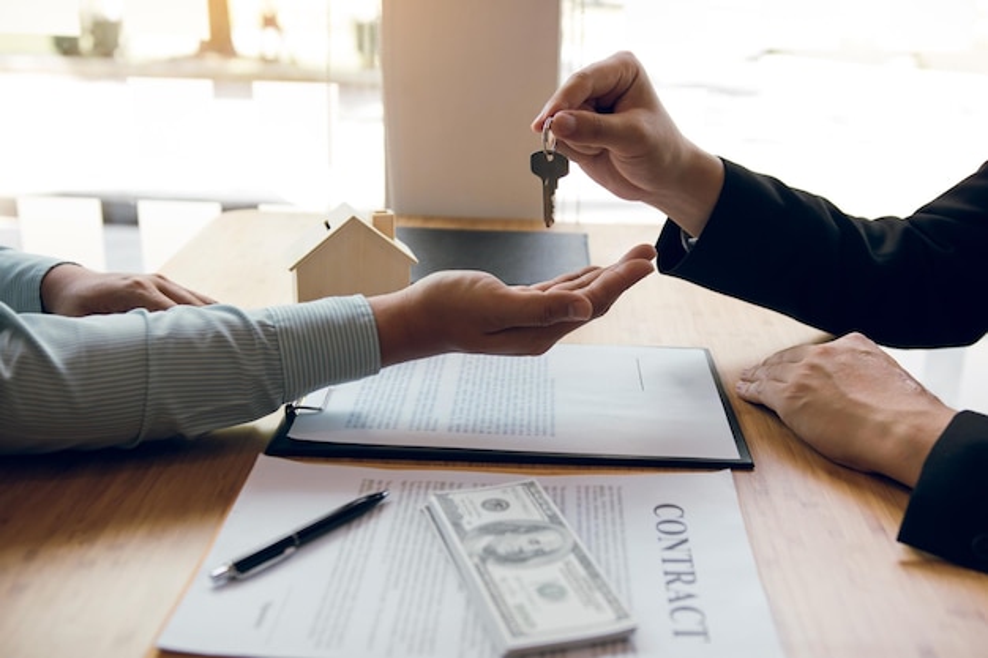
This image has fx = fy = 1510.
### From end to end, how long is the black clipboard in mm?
approximately 316 mm

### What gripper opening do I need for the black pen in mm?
approximately 10 mm

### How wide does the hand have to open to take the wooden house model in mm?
approximately 94 mm

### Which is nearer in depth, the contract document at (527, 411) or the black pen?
the black pen

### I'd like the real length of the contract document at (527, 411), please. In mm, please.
approximately 309 mm

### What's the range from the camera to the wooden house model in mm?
approximately 1223 mm

